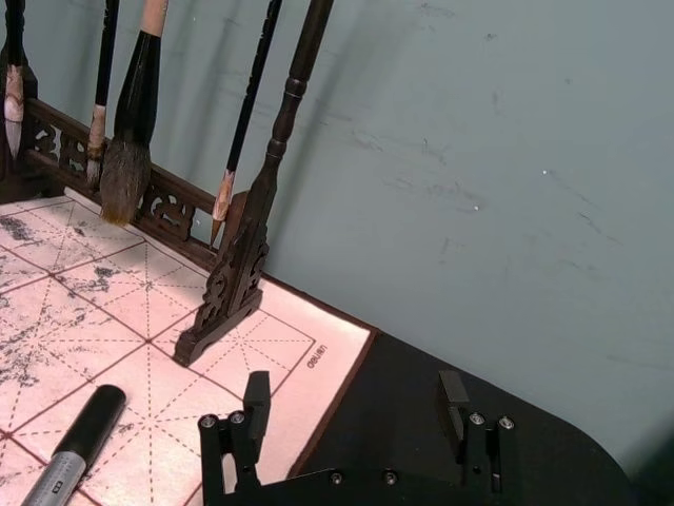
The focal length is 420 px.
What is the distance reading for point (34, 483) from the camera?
208 mm

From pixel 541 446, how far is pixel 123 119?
1.371ft

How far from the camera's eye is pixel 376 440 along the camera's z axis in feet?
0.986

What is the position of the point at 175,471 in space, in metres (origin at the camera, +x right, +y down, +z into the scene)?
(-0.091, 0.125, 0.236)

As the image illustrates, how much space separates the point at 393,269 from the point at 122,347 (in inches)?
9.76

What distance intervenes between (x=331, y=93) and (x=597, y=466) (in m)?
0.401

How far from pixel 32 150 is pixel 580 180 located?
0.481m

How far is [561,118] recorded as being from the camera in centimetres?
34.1

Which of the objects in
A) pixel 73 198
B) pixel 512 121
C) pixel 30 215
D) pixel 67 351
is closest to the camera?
pixel 67 351

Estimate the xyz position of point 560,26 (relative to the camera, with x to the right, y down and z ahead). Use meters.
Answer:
(0.179, -0.178, 0.323)

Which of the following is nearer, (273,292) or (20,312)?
(20,312)

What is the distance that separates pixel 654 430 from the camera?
397mm

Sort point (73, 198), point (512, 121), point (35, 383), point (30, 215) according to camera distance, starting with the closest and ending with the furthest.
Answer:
point (35, 383), point (512, 121), point (30, 215), point (73, 198)

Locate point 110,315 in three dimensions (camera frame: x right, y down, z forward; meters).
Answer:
(-0.173, 0.048, 0.318)

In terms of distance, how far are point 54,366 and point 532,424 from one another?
385mm

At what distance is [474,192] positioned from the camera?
376 millimetres

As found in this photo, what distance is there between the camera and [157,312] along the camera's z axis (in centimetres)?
34.0

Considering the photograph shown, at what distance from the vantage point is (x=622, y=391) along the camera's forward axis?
1.290 feet

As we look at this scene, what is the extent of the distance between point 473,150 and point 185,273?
0.290 metres

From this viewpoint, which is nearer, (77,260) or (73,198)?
(77,260)

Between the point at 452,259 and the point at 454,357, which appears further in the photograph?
the point at 454,357

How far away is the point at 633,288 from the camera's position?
36.4 cm

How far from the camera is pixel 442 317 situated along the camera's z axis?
41.7 cm
